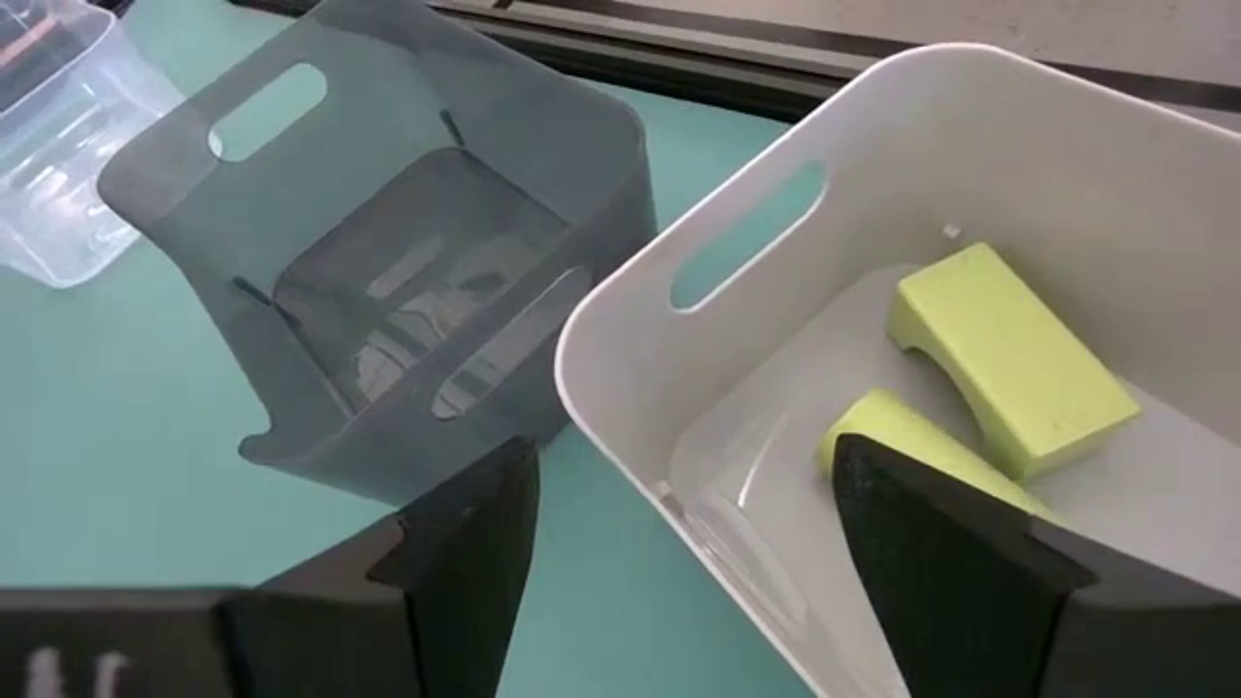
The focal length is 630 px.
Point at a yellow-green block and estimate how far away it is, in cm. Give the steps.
Position in the image: (1050, 400)
Endpoints: (930, 267), (1083, 455)
Apparent size = √((1083 − 930)² + (455 − 267)²) = 242 px
Physical size ≈ 6.1 cm
Depth = focal length × physical size / apparent size = 630 × 6.1 / 242 = 15.9 cm
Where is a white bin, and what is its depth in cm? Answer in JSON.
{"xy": [972, 146], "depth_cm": 16.6}
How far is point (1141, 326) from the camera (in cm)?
16.3
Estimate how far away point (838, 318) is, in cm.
21.2
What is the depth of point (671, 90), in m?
0.288
